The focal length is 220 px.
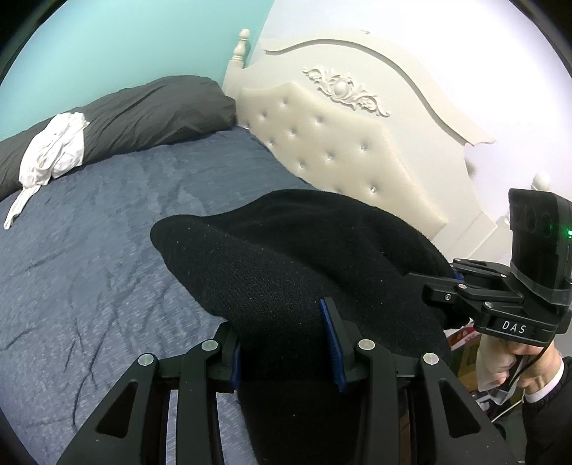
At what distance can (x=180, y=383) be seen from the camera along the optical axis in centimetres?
5.5

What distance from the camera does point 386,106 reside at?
527 millimetres

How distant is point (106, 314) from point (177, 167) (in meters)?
0.573

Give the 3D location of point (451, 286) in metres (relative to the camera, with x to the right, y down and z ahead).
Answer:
(0.116, 0.030, 0.120)

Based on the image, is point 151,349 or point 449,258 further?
point 449,258

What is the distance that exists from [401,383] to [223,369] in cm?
6.7

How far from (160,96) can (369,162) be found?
863mm

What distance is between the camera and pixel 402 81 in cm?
44.8

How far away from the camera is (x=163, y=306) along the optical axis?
39.3cm

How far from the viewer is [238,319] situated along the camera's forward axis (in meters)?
0.091

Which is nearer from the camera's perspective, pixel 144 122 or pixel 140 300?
pixel 140 300

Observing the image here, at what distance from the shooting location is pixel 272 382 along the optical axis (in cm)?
8.7

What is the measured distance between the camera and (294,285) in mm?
110

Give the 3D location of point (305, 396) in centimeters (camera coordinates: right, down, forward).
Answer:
(0.9, 7.1, 8.3)

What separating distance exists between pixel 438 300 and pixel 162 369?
16.0 cm

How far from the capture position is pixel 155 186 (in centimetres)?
60.9

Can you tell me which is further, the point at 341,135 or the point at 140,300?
the point at 341,135

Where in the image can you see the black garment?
(286, 258)
